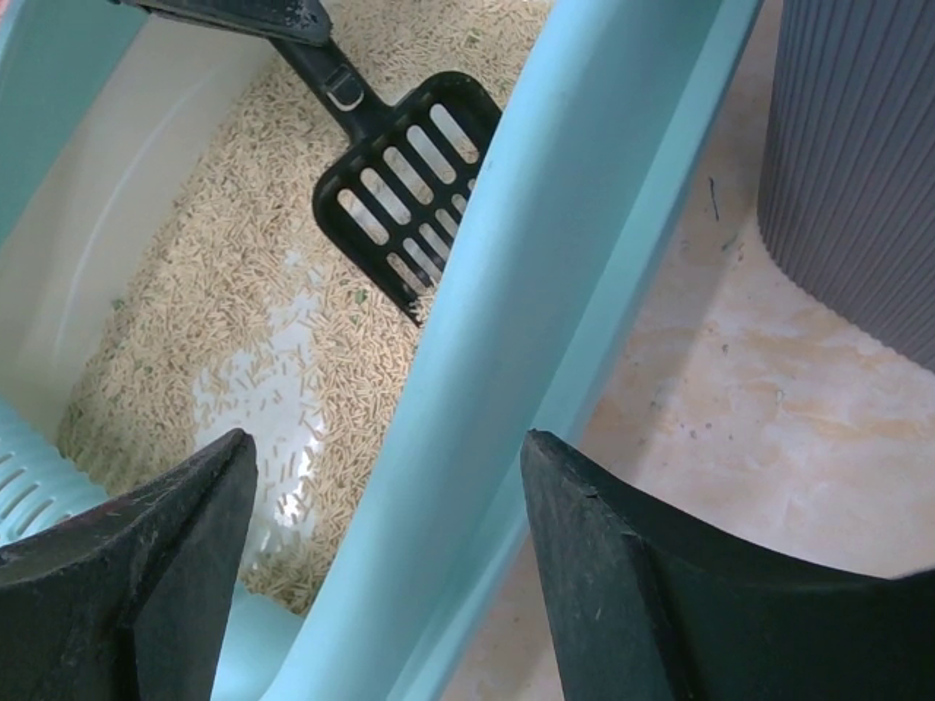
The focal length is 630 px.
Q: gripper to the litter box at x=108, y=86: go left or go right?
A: left
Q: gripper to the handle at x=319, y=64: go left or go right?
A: left
